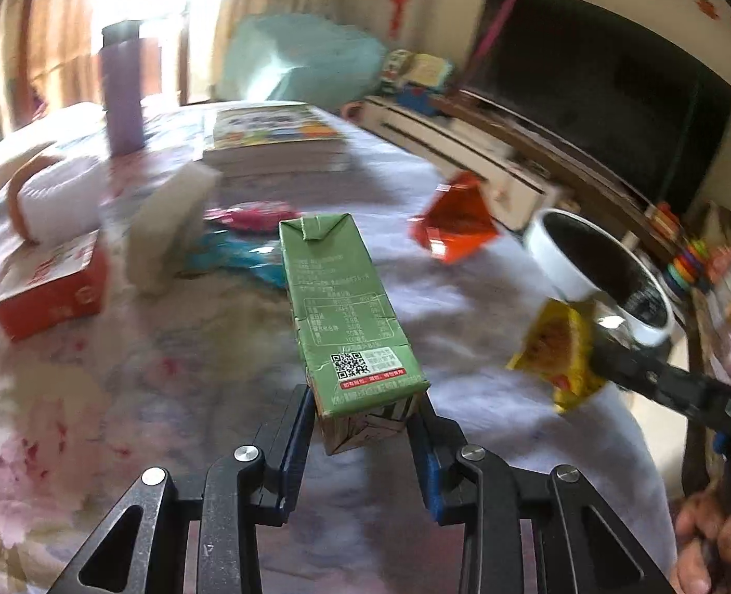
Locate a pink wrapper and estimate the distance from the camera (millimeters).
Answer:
[257, 215], 223 millimeters

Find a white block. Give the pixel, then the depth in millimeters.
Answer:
[169, 231], 151 millimeters

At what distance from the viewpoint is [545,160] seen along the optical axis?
94.4 centimetres

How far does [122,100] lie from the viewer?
25.2cm

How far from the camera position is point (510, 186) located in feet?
3.547

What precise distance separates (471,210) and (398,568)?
0.724 ft

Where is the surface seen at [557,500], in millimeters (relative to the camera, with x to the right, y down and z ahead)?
(47, 48, 56)

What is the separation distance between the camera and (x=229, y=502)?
0.056 meters

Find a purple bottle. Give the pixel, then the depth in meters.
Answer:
[121,95], 0.247 meters

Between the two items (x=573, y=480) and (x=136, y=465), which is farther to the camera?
(x=136, y=465)

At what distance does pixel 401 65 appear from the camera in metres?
1.374

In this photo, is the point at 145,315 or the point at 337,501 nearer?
the point at 337,501

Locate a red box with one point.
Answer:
(54, 293)

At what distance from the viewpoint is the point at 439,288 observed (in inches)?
8.66

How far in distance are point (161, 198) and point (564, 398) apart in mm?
259

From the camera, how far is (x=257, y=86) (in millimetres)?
1408

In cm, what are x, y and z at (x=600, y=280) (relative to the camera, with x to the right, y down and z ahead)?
(29.1, -2.4, 32.2)

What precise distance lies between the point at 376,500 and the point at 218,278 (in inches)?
6.28

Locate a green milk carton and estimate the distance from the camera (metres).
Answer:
(344, 308), 0.104 metres

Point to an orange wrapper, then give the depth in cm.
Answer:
(454, 226), 22.1 cm

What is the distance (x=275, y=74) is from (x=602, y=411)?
1.756 metres

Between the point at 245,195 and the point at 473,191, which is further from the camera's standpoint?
the point at 245,195

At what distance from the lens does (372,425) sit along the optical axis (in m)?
0.095
